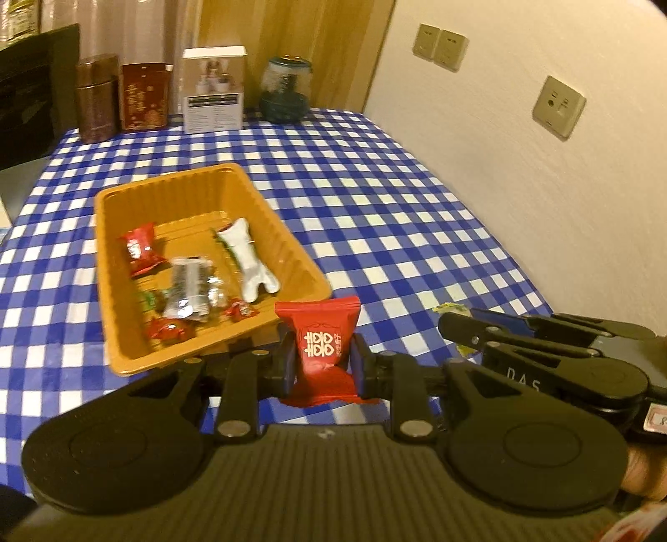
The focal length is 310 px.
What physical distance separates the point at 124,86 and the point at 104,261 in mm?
487

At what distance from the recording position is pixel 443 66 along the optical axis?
1.869 feet

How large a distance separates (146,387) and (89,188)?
52.8 centimetres

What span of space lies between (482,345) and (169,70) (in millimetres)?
724

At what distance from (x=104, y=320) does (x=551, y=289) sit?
25.03 inches

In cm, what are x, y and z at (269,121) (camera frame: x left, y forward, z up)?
(13.5, 70.3, 35.2)

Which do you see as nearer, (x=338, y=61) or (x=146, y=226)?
(x=146, y=226)

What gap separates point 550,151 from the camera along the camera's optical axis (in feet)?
1.32

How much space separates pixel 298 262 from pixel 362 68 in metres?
0.74

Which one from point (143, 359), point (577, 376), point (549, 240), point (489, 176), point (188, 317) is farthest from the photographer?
point (489, 176)

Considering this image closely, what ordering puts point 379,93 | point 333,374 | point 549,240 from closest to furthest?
1. point 333,374
2. point 549,240
3. point 379,93

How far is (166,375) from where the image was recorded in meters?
0.08

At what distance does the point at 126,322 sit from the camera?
0.25 metres

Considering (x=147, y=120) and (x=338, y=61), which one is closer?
(x=147, y=120)

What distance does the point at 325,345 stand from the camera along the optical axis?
0.14 meters

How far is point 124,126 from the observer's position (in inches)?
21.75

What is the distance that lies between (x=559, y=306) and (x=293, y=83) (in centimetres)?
72.9

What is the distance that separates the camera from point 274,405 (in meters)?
0.27

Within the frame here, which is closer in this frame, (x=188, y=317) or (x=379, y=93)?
(x=188, y=317)

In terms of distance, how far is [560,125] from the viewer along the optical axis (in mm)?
366

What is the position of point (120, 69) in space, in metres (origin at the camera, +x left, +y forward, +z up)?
(0.447, 0.469, 0.425)

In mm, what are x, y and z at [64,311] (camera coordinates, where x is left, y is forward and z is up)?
(306, 267, -56)

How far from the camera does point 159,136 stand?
578 millimetres
